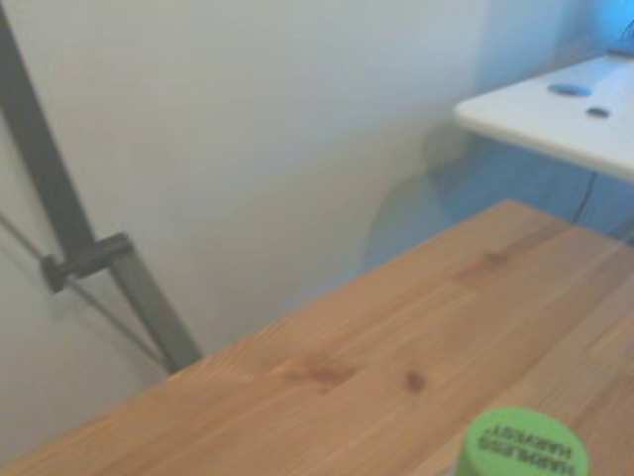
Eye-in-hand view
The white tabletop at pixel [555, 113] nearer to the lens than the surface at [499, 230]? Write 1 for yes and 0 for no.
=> 0
